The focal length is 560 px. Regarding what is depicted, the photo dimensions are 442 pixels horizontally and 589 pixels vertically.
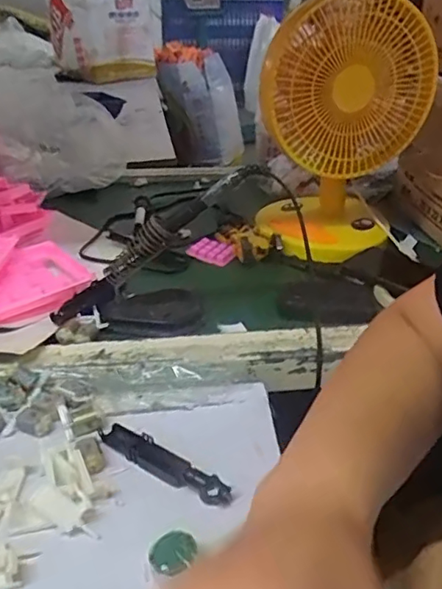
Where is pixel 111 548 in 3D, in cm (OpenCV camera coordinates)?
(-7.5, 17.5, 39.3)

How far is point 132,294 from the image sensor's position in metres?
0.649

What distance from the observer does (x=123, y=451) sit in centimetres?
46.4

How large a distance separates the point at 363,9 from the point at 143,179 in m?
0.518

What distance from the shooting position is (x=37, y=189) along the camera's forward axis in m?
0.905

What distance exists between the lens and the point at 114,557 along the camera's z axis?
1.275 ft

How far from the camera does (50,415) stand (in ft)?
1.610

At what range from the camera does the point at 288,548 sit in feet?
0.680

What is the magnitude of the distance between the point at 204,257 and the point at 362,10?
0.351 meters

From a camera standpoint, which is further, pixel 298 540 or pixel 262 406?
pixel 262 406

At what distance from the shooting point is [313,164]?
27.19 inches

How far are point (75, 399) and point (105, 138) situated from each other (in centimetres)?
74.6

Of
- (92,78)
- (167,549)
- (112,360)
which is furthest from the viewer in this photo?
(92,78)

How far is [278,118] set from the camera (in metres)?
0.644

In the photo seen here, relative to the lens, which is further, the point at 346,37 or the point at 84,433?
the point at 346,37

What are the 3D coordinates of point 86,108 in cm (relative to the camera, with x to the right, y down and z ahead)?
(-26.2, -36.3, 109.0)

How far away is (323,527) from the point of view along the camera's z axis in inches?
8.75

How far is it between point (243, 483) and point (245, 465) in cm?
1.6

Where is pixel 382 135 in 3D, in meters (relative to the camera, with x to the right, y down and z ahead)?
(0.203, -0.200, 0.694)

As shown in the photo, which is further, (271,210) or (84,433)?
(271,210)

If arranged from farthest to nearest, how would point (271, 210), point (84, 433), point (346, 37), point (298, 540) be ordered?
point (271, 210) → point (346, 37) → point (84, 433) → point (298, 540)

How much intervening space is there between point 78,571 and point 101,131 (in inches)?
35.57

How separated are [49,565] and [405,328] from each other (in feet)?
0.949
